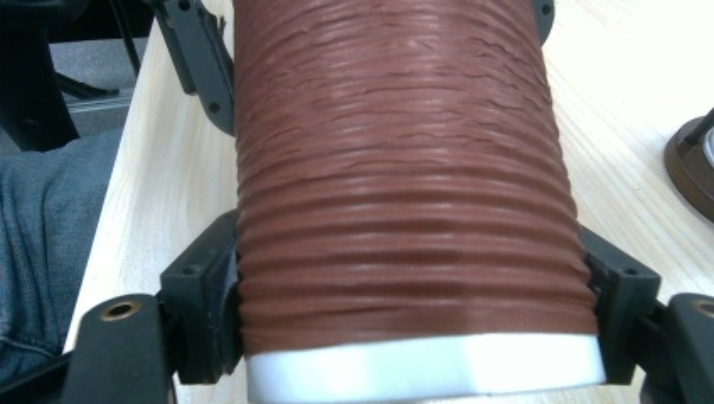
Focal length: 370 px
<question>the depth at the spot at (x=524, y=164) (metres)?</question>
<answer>0.065m</answer>
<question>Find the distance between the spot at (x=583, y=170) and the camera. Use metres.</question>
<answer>0.228m</answer>
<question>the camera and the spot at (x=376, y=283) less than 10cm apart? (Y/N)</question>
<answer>Y</answer>
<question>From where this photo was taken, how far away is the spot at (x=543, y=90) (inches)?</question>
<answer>3.0in</answer>
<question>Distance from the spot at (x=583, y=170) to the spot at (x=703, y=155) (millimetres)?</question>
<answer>67mm</answer>
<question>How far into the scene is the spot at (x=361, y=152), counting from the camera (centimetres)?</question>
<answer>6.0cm</answer>
